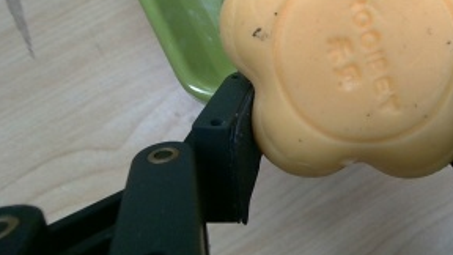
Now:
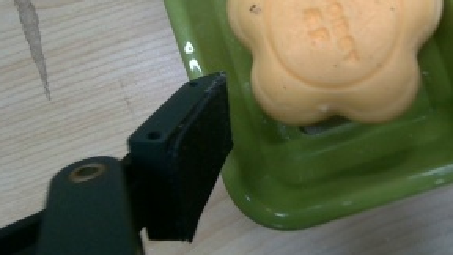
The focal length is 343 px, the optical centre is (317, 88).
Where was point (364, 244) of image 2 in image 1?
hidden
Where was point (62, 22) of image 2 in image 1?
out of view
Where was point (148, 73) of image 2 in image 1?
[113, 21]
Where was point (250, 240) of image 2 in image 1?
hidden
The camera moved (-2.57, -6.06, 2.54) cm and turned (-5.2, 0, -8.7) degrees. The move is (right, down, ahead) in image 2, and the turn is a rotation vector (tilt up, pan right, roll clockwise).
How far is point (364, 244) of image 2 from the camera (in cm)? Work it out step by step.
Same point in image 1: hidden, so can't triangulate
Depth: about 14.1 cm
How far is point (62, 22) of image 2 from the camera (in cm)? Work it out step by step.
Same point in image 1: out of view, so can't triangulate
Depth: about 15.3 cm
